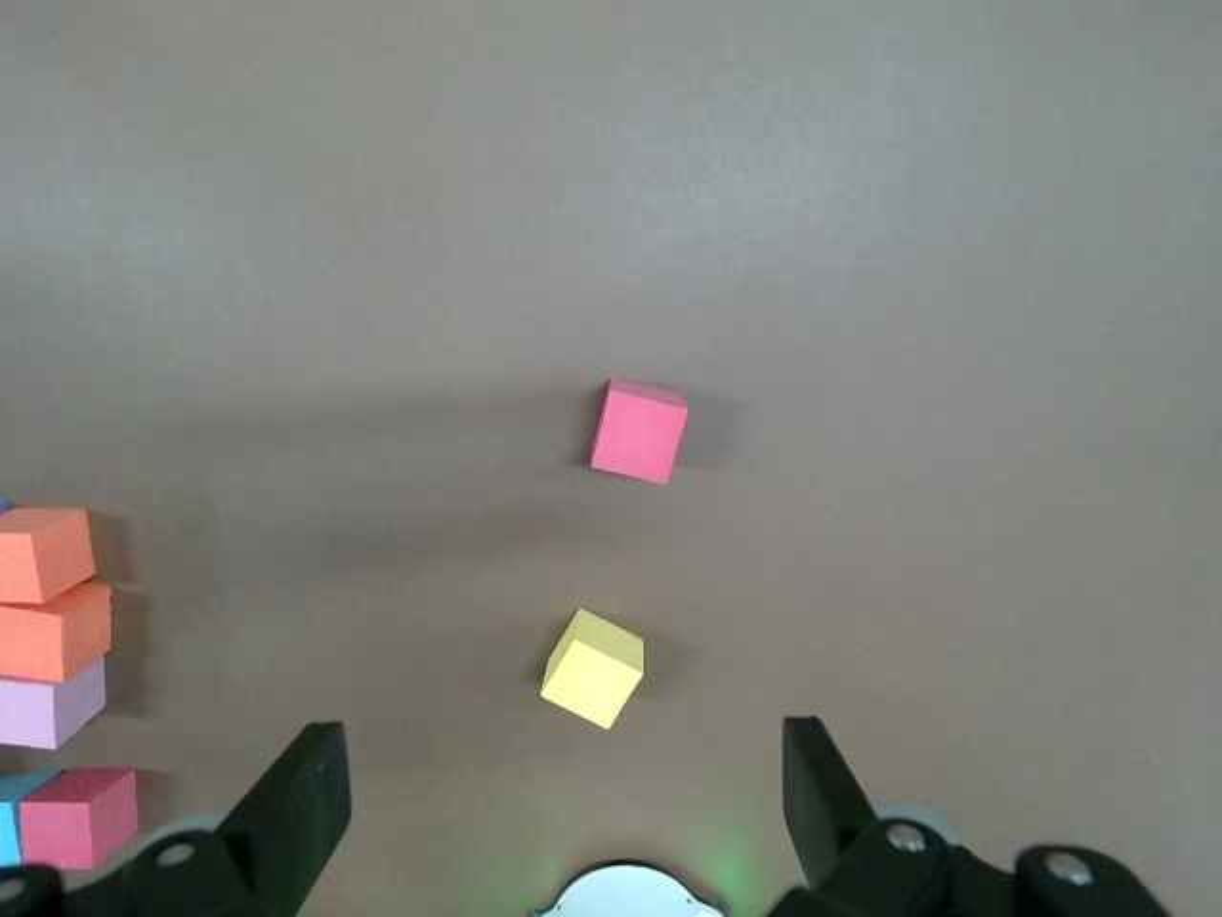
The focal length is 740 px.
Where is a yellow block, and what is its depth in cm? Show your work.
Location: (596, 667)
Edges: (573, 712), (616, 626)
Span in pixels = √((616 - 573)² + (712 - 626)²) = 96 px
Real span ≈ 7.7 cm
Depth = focal length × real span / span in pixels = 740 × 7.7 / 96 = 59.4 cm
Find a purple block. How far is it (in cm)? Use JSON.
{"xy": [44, 715], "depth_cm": 61.0}
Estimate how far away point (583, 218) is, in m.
0.561
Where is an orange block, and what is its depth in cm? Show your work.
Location: (44, 543)
Edges: (47, 509), (47, 600)
Span in pixels = 600 - 509 = 91 px
Real span ≈ 7.7 cm
Depth = focal length × real span / span in pixels = 740 × 7.7 / 91 = 62.6 cm
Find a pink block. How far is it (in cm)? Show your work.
Location: (642, 421)
Edges: (629, 474), (650, 389)
Span in pixels = √((650 - 629)² + (474 - 389)²) = 88 px
Real span ≈ 6.5 cm
Depth = focal length × real span / span in pixels = 740 × 6.5 / 88 = 54.7 cm
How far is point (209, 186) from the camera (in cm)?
56.0
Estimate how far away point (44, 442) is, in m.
0.613
